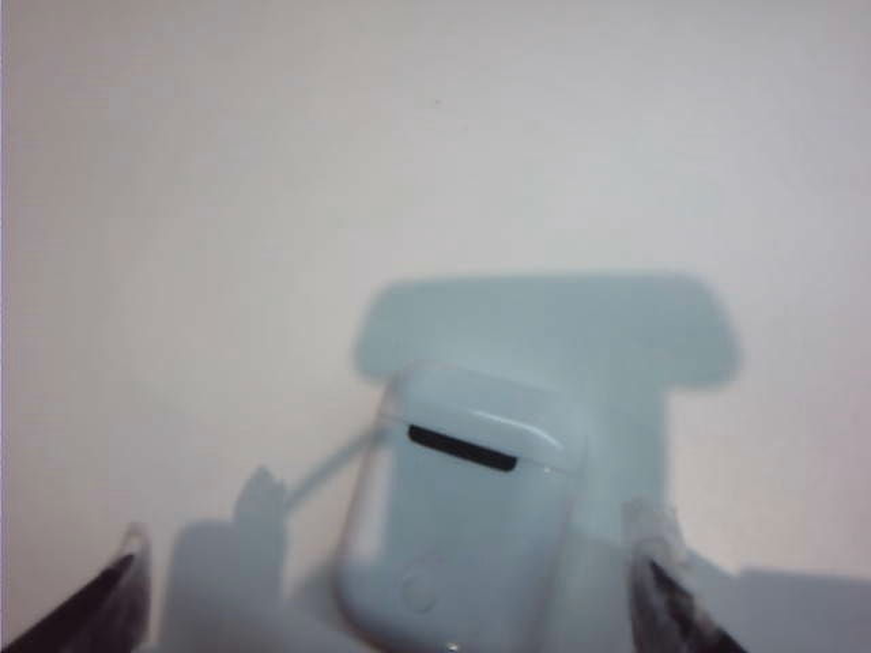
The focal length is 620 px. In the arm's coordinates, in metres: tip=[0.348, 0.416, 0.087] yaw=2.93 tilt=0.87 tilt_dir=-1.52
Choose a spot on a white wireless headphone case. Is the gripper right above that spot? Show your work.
White wireless headphone case: pixel (455, 529)
Spot straight below the gripper: (438, 553)
Gap right in the picture ≈ 0.003 m
Gap up in the picture ≈ 0.004 m
Picture right, in the arm's axes = (cos(yaw), sin(yaw)) = (cos(2.93), sin(2.93)) = (-0.978, 0.210)
Picture up, in the arm's axes = (-sin(yaw), cos(yaw)) = (-0.210, -0.978)
Move = gap right * picture right + gap up * picture up = 0.003 * (-0.978, 0.210) + 0.004 * (-0.210, -0.978) = (-0.004, -0.003) m
Goal = tip + move = (0.348, 0.416) + (-0.004, -0.003) = (0.344, 0.413) m
Length of the move = sqrt((-0.004)^2 + (-0.003)^2) = 0.005 m
Lined up (within 0.02 m)? 0.005 < 0.02, so yes
